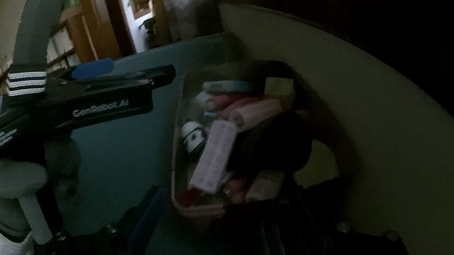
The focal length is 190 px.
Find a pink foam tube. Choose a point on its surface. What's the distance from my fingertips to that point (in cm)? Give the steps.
Where the fingertips would meet: pixel (228, 191), depth ≈ 12.9 cm
Pink foam tube: pixel (217, 102), depth ≈ 24.9 cm
Forward = object depth - fingertip depth = 24.9 - 12.9 = 12.0 cm
Right of the fingertips ≈ -1.3 cm
Down from the fingertips ≈ -8.3 cm
Distance = √(forward² + right² + down²) = √(12.0² + (-1.3)² + (-8.3)²) = 14.6 cm
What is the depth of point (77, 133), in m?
0.344
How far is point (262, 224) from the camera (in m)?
0.178
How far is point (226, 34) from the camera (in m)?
0.617
